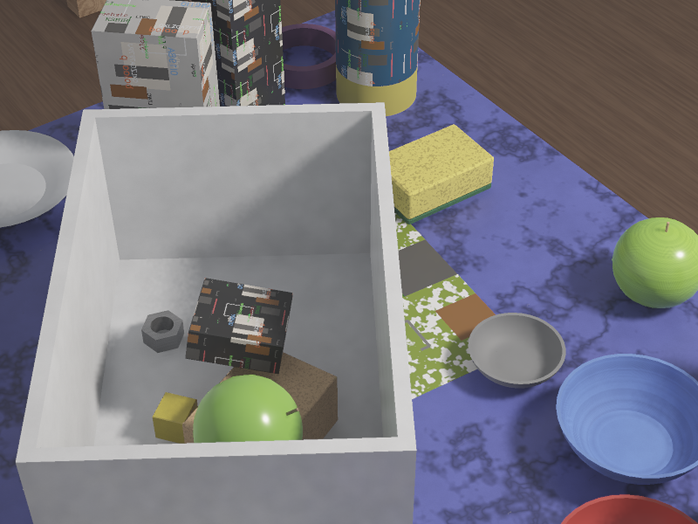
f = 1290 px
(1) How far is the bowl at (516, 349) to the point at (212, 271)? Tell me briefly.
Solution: I'd say 29.3 cm.
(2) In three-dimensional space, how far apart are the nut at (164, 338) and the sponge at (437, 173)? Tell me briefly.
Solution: ~31.8 cm
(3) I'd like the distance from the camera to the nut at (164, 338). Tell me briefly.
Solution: Its depth is about 111.9 cm.
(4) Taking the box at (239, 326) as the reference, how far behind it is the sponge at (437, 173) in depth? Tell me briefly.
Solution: Depth difference is 22.3 cm.
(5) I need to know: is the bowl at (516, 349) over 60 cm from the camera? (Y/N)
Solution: Y
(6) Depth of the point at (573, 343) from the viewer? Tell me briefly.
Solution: 113.9 cm, roughly.
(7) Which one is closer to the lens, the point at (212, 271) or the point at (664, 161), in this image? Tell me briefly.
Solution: The point at (212, 271), by the look of it.
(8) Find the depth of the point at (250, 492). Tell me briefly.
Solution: Estimated at 86.3 cm.
